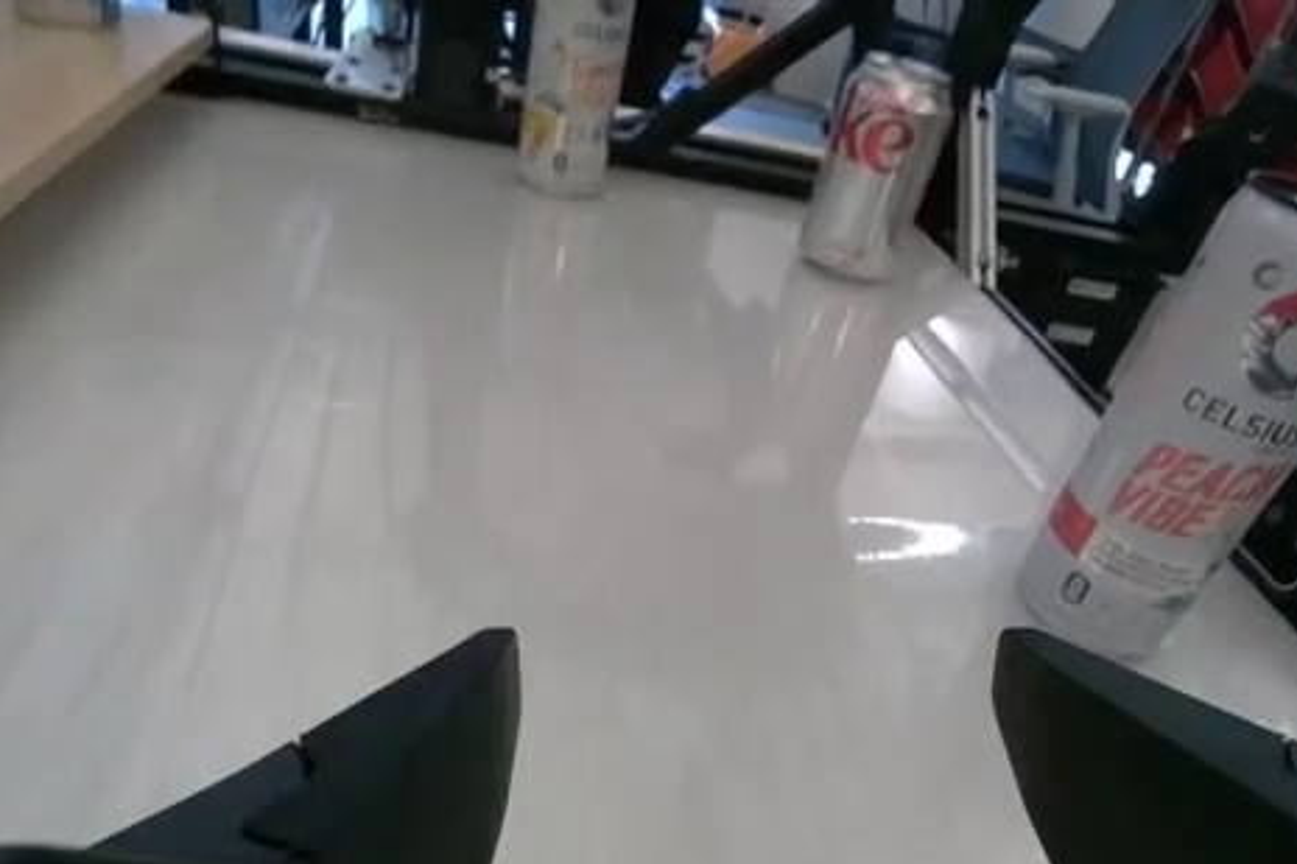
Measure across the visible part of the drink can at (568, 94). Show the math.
Actual span ≈ 5.3 cm
Opposite edges: (527, 88), (615, 101)
Span in pixels = √((615 − 527)² + (101 − 88)²) = 89 px
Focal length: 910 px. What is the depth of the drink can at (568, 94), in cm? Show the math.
Distance from the camera = focal length × actual span / span in pixels = 910 × 5.3 / 89 = 54.2 cm
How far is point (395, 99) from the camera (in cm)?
60.7
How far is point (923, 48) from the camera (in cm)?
61.4
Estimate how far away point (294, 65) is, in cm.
61.3
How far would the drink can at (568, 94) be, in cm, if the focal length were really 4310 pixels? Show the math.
Distance from the camera = focal length × actual span / span in pixels = 4310 × 5.3 / 89 = 256.7 cm
